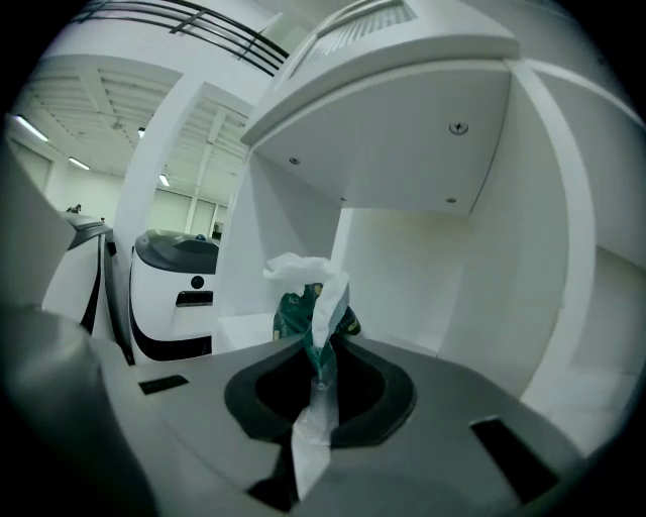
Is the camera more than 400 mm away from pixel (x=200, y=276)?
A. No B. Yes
B
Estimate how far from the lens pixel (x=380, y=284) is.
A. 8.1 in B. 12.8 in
B
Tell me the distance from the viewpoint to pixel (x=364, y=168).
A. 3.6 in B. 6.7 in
B
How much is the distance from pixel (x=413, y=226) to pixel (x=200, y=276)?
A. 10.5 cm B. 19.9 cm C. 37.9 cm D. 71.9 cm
D
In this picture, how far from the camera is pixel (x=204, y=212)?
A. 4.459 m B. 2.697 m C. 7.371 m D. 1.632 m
A
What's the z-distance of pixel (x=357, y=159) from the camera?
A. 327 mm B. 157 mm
B
